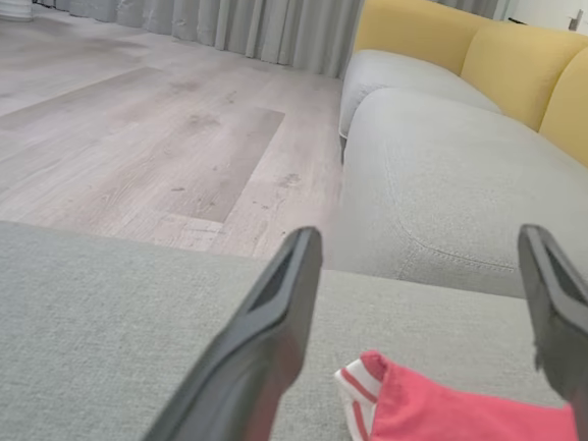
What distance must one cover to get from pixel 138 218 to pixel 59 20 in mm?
2513

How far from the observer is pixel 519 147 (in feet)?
3.317

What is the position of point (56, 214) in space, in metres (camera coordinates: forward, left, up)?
(1.180, 0.487, 0.015)

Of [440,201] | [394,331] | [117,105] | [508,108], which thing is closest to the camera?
[394,331]

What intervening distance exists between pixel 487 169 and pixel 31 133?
129.3 cm

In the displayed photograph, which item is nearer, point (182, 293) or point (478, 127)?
point (182, 293)

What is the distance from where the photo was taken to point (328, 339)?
1.032 feet

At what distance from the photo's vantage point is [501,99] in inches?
73.19

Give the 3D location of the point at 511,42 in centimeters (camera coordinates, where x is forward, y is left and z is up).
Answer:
(192.7, -89.6, 75.5)

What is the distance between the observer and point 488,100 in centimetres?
185.8

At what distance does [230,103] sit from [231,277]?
6.598 ft

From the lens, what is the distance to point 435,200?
66.2 centimetres

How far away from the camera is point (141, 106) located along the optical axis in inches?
78.82

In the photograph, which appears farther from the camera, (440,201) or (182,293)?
(440,201)

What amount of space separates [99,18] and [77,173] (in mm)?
2629

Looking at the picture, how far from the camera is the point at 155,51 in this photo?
2.987 m

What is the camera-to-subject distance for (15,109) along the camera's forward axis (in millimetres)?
1711

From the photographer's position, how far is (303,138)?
2.059 meters

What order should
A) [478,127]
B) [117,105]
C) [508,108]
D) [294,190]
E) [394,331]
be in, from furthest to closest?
1. [117,105]
2. [508,108]
3. [294,190]
4. [478,127]
5. [394,331]

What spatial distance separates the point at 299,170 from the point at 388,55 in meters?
1.071

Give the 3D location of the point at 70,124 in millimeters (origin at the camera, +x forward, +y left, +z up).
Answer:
(1692, 665, 295)

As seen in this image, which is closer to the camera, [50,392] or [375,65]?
[50,392]

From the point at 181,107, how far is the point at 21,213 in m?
1.028
